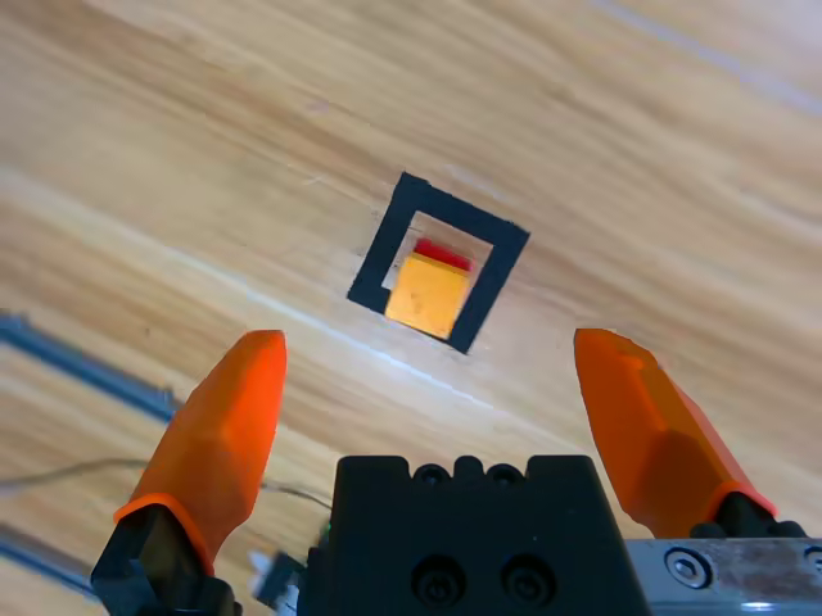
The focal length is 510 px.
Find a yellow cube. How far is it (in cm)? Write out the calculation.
Location: (429, 291)
Opposite edges: (396, 283), (461, 307)
Size in the image = sqrt((461 - 396)^2 + (307 - 283)^2) = 69 px
Real size: about 4.1 cm
Distance from the camera = focal length * real size / size in the image = 510 * 4.1 / 69 = 30.3 cm
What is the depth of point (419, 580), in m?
0.067
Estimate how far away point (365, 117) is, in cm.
36.0
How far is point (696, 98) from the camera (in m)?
0.337
